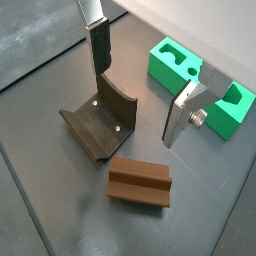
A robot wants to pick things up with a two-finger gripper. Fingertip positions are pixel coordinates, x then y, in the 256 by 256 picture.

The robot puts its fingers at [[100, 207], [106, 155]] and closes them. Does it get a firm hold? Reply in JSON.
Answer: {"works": false, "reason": "slips"}

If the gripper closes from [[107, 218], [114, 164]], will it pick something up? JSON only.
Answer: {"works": false, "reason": "off_balance"}

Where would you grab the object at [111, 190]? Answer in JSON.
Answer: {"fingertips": [[136, 214], [140, 158]]}

